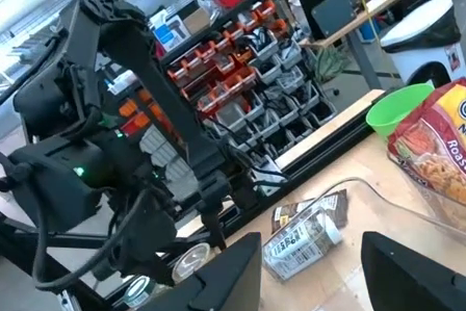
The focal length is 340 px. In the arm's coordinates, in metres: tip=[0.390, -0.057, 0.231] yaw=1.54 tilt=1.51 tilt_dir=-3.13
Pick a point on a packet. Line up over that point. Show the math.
Packet: at (448, 148)
Spot straight below the gripper: below the image
Error right in the image ≈ 0.111 m
Error up in the image ≈ 0.233 m
Image right, in the arm's axes = (cos(yaw), sin(yaw)) = (cos(1.54), sin(1.54)) = (0.031, 1.000)
Image up, in the arm's axes = (-sin(yaw), cos(yaw)) = (-1.000, 0.031)
Move = error right × image right + error up × image up = 0.111 × (0.031, 1.000) + 0.233 × (-1.000, 0.031) = (-0.230, 0.118) m
Goal = tip + move = (0.390, -0.057) + (-0.230, 0.118) = (0.160, 0.061) m
Distance to move = √((-0.230)² + 0.118²) = 0.259 m
Lined up to begin with (within 0.02 m)? 0.259 ≥ 0.02, so no
